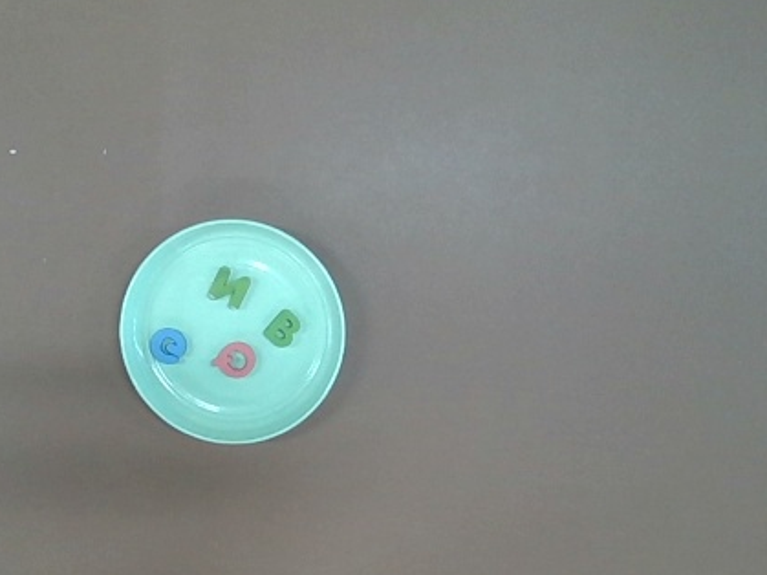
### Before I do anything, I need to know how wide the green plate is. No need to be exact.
8 inches

